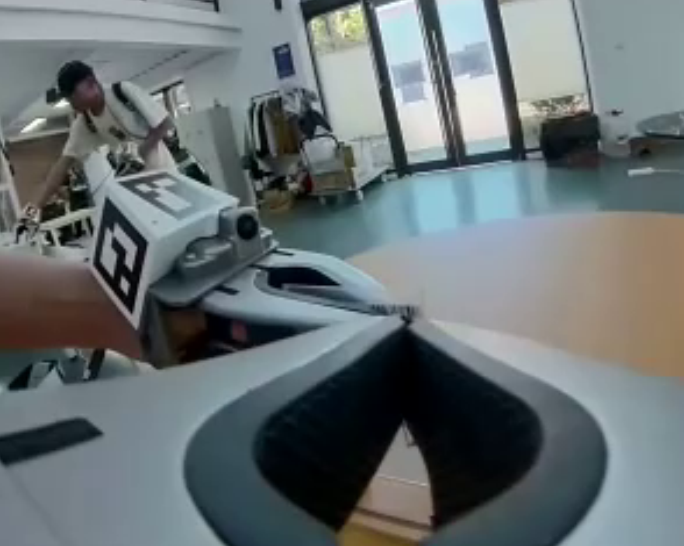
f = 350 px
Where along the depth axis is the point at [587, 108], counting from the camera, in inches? 118.5 inches
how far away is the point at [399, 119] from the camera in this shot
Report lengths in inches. 160.9 inches
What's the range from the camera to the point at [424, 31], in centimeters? 336.6 centimeters
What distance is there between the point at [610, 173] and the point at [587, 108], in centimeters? 113.4 centimeters
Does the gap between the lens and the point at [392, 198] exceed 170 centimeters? Yes
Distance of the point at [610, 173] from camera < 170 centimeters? No
